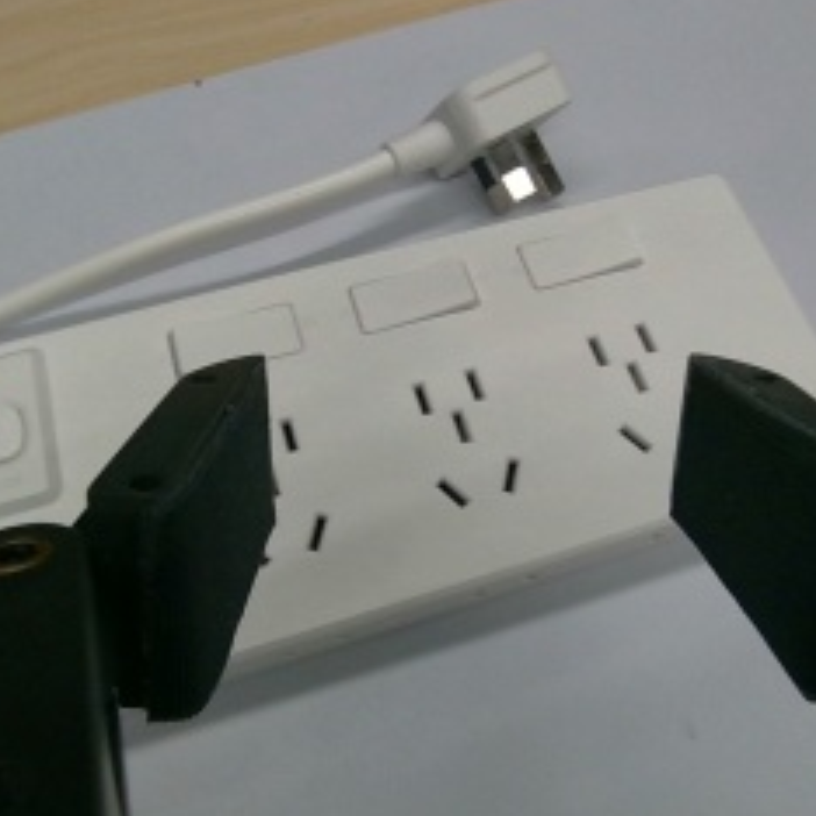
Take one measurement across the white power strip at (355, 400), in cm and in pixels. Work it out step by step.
Physical size ≈ 8.7 cm
Edge pixels: (322, 265), (410, 620)
Size in pixels = sqrt((410 - 322)^2 + (620 - 265)^2) = 366 px
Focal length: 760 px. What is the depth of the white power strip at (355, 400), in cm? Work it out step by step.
Distance from the camera = focal length * physical size / size in pixels = 760 * 8.7 / 366 = 18.1 cm
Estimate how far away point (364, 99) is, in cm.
24.3
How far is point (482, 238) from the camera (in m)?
0.19
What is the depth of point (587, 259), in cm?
19.0
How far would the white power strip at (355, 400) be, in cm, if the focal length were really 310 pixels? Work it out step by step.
Distance from the camera = focal length * physical size / size in pixels = 310 * 8.7 / 366 = 7.4 cm
